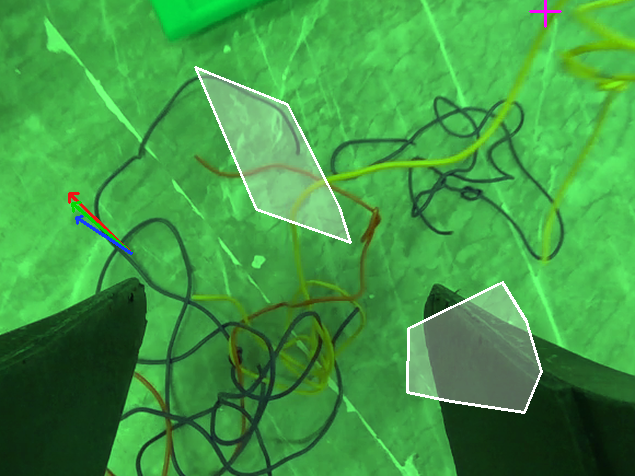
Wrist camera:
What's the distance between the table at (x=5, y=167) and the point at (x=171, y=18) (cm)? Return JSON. {"answer_cm": 11.1}
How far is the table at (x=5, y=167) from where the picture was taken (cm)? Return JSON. {"answer_cm": 23.0}
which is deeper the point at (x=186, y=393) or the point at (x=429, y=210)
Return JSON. {"answer": "point at (x=429, y=210)"}
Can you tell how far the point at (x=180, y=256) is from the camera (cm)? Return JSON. {"answer_cm": 23.4}
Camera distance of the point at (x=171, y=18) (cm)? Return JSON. {"answer_cm": 22.3}
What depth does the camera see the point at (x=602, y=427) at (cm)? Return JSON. {"answer_cm": 6.1}
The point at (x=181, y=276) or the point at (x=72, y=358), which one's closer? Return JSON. {"answer": "point at (x=72, y=358)"}
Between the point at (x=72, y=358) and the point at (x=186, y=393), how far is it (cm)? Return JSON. {"answer_cm": 13.0}
